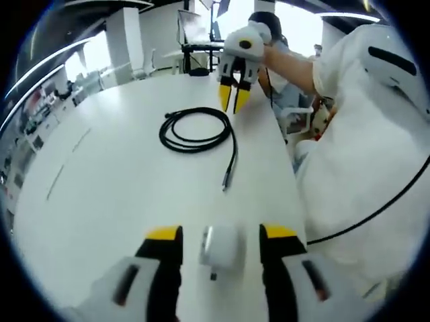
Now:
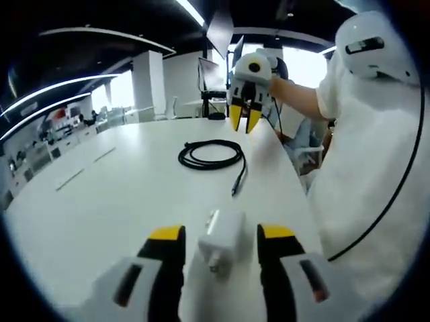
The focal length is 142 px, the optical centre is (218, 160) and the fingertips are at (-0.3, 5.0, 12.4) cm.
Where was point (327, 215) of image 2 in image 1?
[314, 205]
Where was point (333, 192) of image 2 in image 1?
[324, 184]
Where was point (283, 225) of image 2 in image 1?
[281, 223]
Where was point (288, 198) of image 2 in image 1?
[279, 190]
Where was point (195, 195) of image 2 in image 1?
[183, 188]
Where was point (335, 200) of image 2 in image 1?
[326, 192]
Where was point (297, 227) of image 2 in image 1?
[287, 222]
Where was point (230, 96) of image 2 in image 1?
[219, 74]
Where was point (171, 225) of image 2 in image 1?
[168, 225]
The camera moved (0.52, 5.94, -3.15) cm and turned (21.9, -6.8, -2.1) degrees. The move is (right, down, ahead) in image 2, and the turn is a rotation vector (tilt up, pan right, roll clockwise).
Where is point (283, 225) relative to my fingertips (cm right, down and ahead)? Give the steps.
In image 1: (281, 223)
Lens distortion: significant, but it mostly cancels in the depth
Corrected for the turn = (281, 223) rotated by (-21.9, 6.8, 2.1) degrees = (324, 320)
Shift in y = 320 - 225 = 95 px
Pixels from centre = 320 - 160 = 160 px
Depth = (focal length * move down - pixels from centre * move ahead) / shift = (142 * 5.94 - 160 * (-3.15)) / 95 = (843.48 - (-504)) / 95 = 1347.48 / 95 = 14.2 cm
Right of the camera ≈ 7.7 cm
Down from the camera ≈ 7.7 cm
Offset = (right, down, depth) - fingertips = (7.7, 7.7, 14.2) - (-0.3, 5.0, 12.4) = (8.0, 2.7, 1.8) cm
Would the fingertips close on that exact spot? no
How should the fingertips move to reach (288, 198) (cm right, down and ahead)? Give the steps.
In image 1: (279, 190)
Lens distortion: significant, but it mostly cancels in the depth
Corrected for the turn = (279, 190) rotated by (-21.9, 6.8, 2.1) degrees = (312, 263)
Shift in y = 263 - 198 = 65 px
Pixels from centre = 263 - 160 = 103 px
Depth = (focal length * move down - pixels from centre * move ahead) / shift = (142 * 5.94 - 103 * (-3.15)) / 65 = (843.48 - (-324.45)) / 65 = 1167.93 / 65 = 18.0 cm
Right of the camera ≈ 10.1 cm
Down from the camera ≈ 5.5 cm
Offset = (right, down, depth) - fingertips = (10.1, 5.5, 18.0) - (-0.3, 5.0, 12.4) = (10.4, 0.5, 5.6) cm
Would the fingertips close on that exact spot? no
